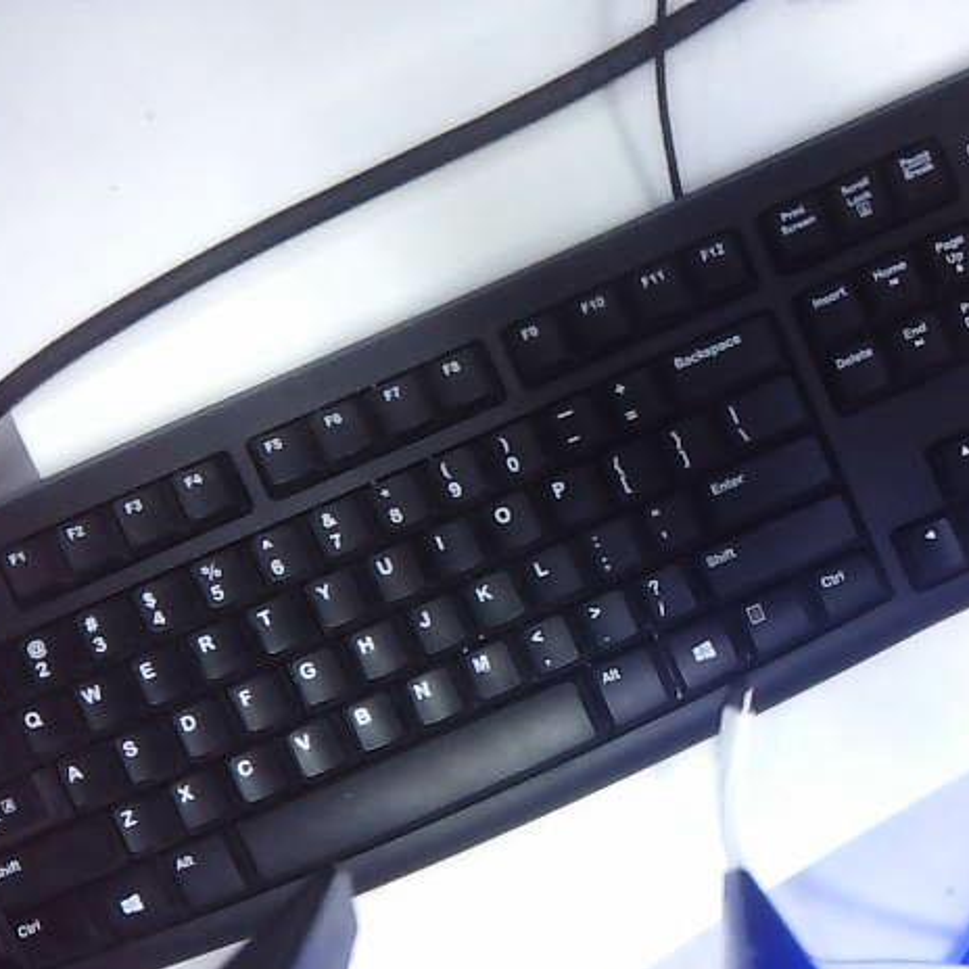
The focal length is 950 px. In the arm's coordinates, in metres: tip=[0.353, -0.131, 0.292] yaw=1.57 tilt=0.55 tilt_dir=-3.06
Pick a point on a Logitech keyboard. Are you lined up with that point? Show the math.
Logitech keyboard: pixel (383, 606)
Where the gripper would land: (624, 655)
Gap right in the picture ≈ -0.072 m
Gap up in the picture ≈ 0.013 m
Picture right, in the arm's axes = (cos(yaw), sin(yaw)) = (cos(1.57), sin(1.57)) = (0.001, 1.000)
Picture up, in the arm's axes = (-sin(yaw), cos(yaw)) = (-1.000, 0.001)
Move = gap right · picture right + gap up · picture up = -0.072 · (0.001, 1.000) + 0.013 · (-1.000, 0.001) = (-0.013, -0.072) m
Goal = tip + move = (0.353, -0.131) + (-0.013, -0.072) = (0.340, -0.203) m
Distance to move = √((-0.013)² + (-0.072)²) = 0.073 m
Lined up (within 0.02 m)? 0.073 ≥ 0.02, so no
